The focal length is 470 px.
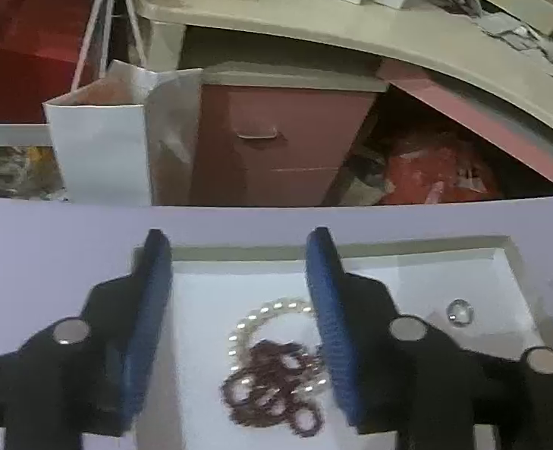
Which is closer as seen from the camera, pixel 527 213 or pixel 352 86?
pixel 527 213

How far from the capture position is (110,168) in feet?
1.72

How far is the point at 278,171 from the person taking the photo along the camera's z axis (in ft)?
2.62

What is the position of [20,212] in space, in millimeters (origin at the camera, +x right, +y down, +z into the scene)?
(-165, -2, 272)

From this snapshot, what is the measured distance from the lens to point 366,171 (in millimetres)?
1056

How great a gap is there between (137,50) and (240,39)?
0.591 ft

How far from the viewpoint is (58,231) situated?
27.5 cm

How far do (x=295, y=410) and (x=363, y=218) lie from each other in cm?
16.4

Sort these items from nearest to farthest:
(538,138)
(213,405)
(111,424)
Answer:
(111,424), (213,405), (538,138)

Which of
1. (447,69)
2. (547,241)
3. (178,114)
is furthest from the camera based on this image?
(447,69)

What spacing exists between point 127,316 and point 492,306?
322 mm

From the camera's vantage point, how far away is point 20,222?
268mm

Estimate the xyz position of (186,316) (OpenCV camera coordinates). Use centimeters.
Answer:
(-5.2, 5.5, 27.0)

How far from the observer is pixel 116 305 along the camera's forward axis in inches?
3.67

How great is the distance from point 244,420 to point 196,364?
42 millimetres

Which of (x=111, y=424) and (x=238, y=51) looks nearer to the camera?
(x=111, y=424)

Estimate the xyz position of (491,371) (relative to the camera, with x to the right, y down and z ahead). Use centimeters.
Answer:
(4.1, 3.0, 8.1)

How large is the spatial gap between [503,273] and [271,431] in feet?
0.76

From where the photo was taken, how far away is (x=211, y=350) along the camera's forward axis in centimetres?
26.2

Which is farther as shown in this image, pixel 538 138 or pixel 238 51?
pixel 538 138

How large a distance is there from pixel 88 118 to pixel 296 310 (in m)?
0.33

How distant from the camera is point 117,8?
17.76 inches

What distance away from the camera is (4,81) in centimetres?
47.0
